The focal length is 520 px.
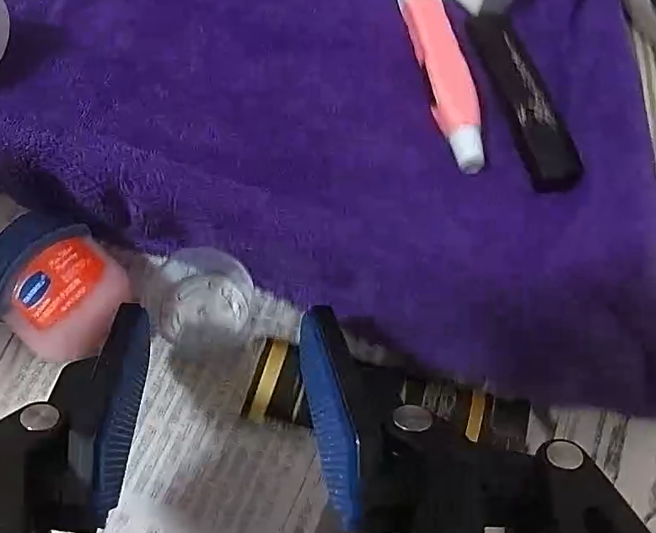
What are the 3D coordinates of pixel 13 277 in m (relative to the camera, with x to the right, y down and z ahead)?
(-0.079, 0.005, 0.115)

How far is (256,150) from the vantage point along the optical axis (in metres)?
0.16

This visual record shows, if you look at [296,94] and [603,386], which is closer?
[603,386]

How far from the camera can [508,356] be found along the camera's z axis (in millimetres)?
124

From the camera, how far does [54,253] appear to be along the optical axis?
4.71 inches

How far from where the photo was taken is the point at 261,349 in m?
0.14

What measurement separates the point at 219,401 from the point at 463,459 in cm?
7.6

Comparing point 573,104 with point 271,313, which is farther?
point 573,104

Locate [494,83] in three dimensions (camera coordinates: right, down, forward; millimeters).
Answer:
(64, -65, 177)

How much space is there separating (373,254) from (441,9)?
0.12m

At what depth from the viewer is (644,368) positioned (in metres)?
0.12

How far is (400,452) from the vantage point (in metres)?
0.08

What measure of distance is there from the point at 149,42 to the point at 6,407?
136 mm

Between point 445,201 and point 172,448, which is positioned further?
point 445,201

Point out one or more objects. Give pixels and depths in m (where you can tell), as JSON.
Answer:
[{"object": "clear cap", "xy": [205, 301]}, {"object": "Vaseline jar", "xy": [57, 288], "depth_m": 0.117}, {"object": "black stick", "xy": [525, 94], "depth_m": 0.171}, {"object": "dark gold-banded bottle", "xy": [276, 373], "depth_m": 0.129}]

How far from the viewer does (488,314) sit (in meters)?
0.12

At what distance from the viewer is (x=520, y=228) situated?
0.16 metres

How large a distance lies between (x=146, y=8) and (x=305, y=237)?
0.431 feet
